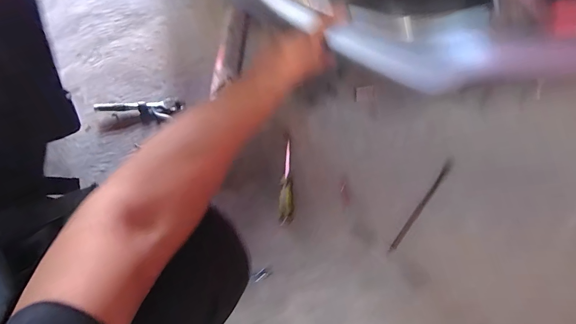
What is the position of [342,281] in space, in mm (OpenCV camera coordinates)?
(110, 241, 670)

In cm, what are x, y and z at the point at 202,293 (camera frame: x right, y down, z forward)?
(-9.6, 14.7, 37.2)

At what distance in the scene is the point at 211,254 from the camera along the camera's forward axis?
1.305ft

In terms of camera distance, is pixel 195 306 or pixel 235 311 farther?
pixel 235 311

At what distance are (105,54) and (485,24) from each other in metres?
0.849

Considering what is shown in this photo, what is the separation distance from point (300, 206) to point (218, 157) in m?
0.442

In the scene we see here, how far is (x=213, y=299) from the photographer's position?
0.368m

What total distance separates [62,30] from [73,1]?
4.24 inches

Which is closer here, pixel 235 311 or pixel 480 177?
pixel 235 311

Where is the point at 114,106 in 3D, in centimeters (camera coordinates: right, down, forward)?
(-40.6, -12.9, 77.8)

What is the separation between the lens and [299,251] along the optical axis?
2.290 ft

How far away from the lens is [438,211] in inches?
31.97

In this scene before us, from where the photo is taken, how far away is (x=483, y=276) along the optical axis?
0.664 meters

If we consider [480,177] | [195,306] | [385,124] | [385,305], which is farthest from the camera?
[480,177]

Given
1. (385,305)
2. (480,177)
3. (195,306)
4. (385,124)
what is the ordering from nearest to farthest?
(195,306), (385,305), (385,124), (480,177)

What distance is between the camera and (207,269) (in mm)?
388

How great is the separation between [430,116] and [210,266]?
31.44 inches

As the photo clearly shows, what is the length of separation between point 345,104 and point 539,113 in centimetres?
48.0

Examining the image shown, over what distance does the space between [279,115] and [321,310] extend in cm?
44.0

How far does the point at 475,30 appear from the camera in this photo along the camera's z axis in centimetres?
46.1

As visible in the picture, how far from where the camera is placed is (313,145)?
79.5 centimetres

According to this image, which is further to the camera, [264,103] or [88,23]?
[88,23]

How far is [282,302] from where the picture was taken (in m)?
0.644
